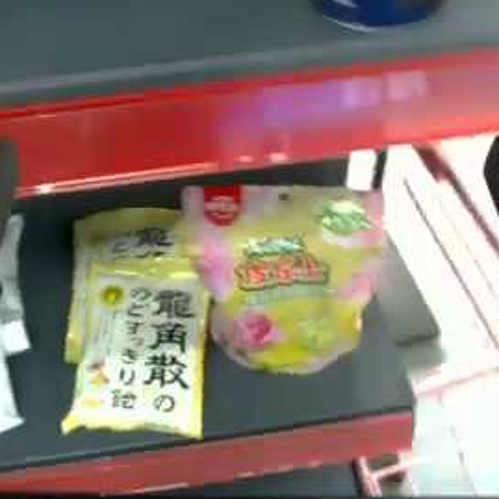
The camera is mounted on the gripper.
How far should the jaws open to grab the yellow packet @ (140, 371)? about 0.115 m
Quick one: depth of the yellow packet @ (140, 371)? about 0.583 m
